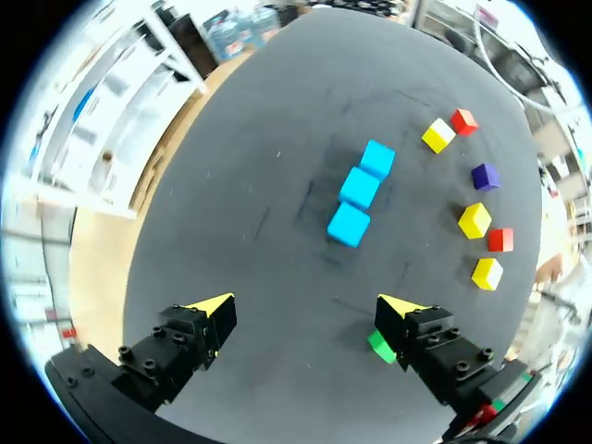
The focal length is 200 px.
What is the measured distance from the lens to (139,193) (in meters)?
1.00

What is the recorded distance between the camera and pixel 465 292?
0.575 feet

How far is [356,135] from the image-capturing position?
21.3 centimetres

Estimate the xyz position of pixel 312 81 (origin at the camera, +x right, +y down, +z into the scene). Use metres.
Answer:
(0.011, -0.213, 0.231)

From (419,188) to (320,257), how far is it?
14.2 centimetres

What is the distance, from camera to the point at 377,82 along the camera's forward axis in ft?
0.73

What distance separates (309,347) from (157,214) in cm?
26.6

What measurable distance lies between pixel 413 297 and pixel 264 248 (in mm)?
174

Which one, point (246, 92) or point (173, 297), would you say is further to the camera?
point (246, 92)

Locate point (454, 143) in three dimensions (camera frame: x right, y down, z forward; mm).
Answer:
(217, -119, 201)

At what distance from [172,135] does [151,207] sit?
1.31 meters

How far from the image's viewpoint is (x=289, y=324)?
19.0 cm

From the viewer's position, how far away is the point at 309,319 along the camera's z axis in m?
0.19

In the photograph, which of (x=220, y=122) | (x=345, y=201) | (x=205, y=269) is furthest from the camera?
(x=220, y=122)

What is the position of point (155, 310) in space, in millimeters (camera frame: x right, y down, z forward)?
(-217, 123, 202)

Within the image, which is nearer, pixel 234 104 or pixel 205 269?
pixel 205 269

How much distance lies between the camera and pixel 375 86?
0.22 meters

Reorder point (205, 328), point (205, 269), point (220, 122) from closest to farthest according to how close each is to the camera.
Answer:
1. point (205, 328)
2. point (205, 269)
3. point (220, 122)

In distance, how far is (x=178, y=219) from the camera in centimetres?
21.7

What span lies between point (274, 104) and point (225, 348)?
0.32 metres

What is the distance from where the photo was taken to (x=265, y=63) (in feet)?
0.81

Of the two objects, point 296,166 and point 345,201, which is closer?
point 345,201

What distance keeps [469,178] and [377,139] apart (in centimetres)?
14.6
